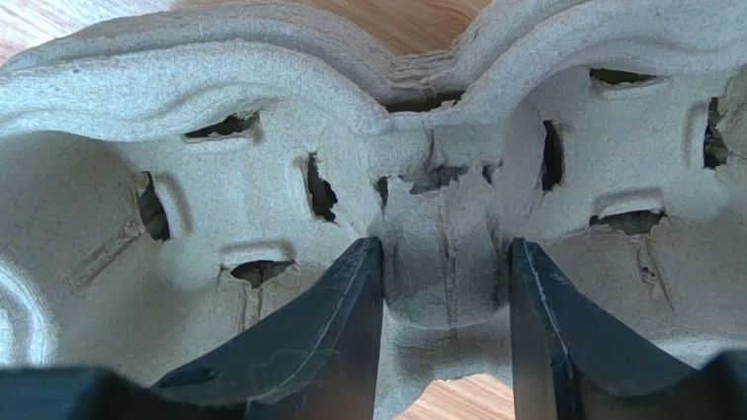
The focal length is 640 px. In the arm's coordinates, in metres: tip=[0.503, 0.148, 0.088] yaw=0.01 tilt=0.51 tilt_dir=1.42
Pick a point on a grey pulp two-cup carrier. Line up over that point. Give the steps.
Grey pulp two-cup carrier: at (442, 197)
Where the gripper would land: (439, 252)
Offset right in the picture ~ -0.001 m
Offset up in the picture ~ 0.020 m
Picture right, in the arm's axes = (cos(yaw), sin(yaw)) = (cos(0.01), sin(0.01)) = (1.000, 0.010)
Picture up, in the arm's axes = (-sin(yaw), cos(yaw)) = (-0.010, 1.000)
Move = offset right * picture right + offset up * picture up = -0.001 * (1.000, 0.010) + 0.020 * (-0.010, 1.000) = (-0.001, 0.020) m
Goal = tip + move = (0.503, 0.148) + (-0.001, 0.020) = (0.502, 0.168) m
Length of the move = sqrt((-0.001)**2 + 0.020**2) = 0.02002 m
Already lined up (within 0.02 m)? 0.02002 >= 0.02, so no
